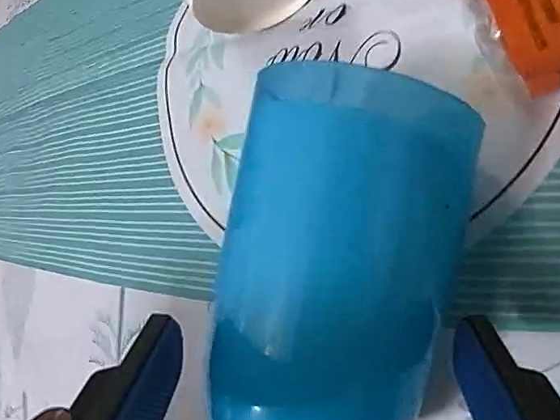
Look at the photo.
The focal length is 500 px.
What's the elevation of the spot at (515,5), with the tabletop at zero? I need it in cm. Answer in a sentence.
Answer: Measured up from the tabletop, the spot at (515,5) is at 5.3cm.
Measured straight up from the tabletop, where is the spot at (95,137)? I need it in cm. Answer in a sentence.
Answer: The spot at (95,137) is 0.0cm above the tabletop.
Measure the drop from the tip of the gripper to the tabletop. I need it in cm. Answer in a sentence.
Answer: The tool tip's height over the tabletop is 3.8cm.
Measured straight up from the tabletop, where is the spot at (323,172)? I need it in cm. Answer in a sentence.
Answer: Measured up from the tabletop, the spot at (323,172) is at 6.6cm.
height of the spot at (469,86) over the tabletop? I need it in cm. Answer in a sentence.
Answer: Relative to the tabletop, the height of the spot at (469,86) is 0.0cm.
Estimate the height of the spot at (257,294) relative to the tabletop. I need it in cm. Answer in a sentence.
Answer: Relative to the tabletop, the height of the spot at (257,294) is 6.5cm.
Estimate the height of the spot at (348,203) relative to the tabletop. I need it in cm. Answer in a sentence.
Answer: The spot at (348,203) is 6.3cm above the tabletop.
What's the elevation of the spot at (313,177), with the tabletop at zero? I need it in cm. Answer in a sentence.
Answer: The spot at (313,177) is 6.6cm above the tabletop.
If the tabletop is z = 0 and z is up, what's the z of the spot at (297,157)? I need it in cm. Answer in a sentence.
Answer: Measured up from the tabletop, the spot at (297,157) is at 6.7cm.
